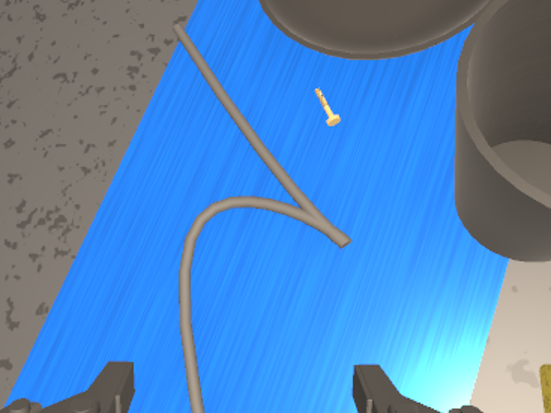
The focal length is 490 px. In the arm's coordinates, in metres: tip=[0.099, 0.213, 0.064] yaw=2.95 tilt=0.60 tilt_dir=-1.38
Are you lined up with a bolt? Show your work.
Bolt: pixel (328, 110)
Where the gripper would land if it went straight down: (294, 374)
Offset right in the picture ~ 0.023 m
Offset up in the picture ~ 0.132 m
Picture right, in the arm's axes = (cos(yaw), sin(yaw)) = (cos(2.95), sin(2.95)) = (-0.982, 0.190)
Picture up, in the arm's axes = (-sin(yaw), cos(yaw)) = (-0.190, -0.982)
Move = offset right * picture right + offset up * picture up = 0.023 * (-0.982, 0.190) + 0.132 * (-0.190, -0.982) = (-0.048, -0.125) m
Target = tip + move = (0.099, 0.213) + (-0.048, -0.125) = (0.051, 0.088) m
Length of the move = sqrt((-0.048)**2 + (-0.125)**2) = 0.134 m
Lined up (within 0.02 m)? 0.134 >= 0.02, so no
